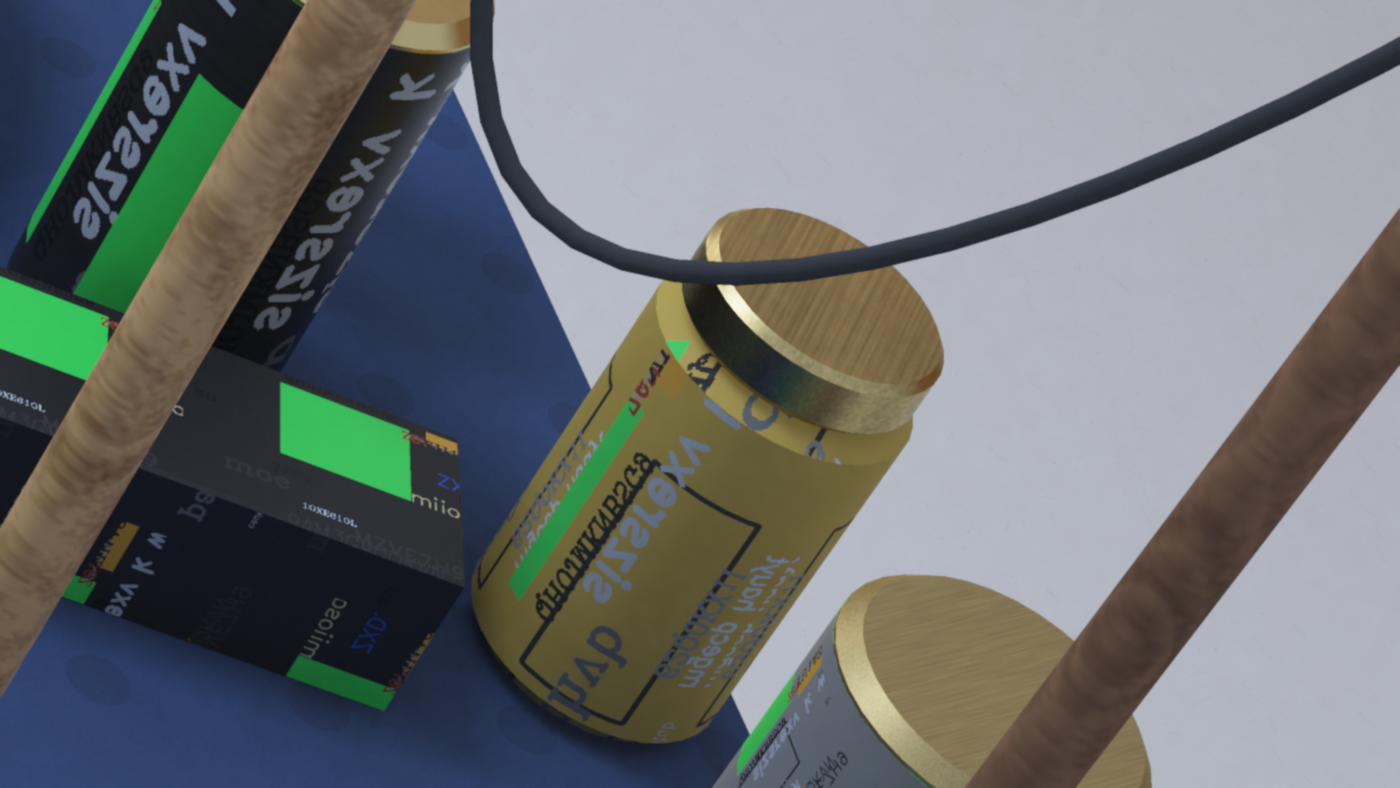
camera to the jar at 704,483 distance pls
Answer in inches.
43.1 in

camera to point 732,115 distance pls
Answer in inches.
105.7 in

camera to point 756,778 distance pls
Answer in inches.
40.7 in

